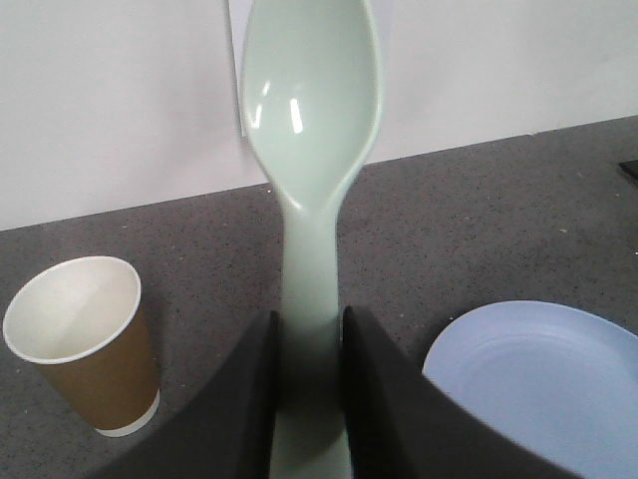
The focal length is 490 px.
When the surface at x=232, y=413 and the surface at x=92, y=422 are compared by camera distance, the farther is the surface at x=92, y=422.
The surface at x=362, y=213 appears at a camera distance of 59.9 centimeters.
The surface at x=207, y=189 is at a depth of 63.2 centimeters.
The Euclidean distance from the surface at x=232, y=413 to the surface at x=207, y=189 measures 57.6 centimeters.
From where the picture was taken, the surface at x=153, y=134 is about 56.1 centimeters away.
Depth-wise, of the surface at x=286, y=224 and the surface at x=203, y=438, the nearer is the surface at x=203, y=438.
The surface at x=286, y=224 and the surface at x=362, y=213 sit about 48.0 centimeters from each other.
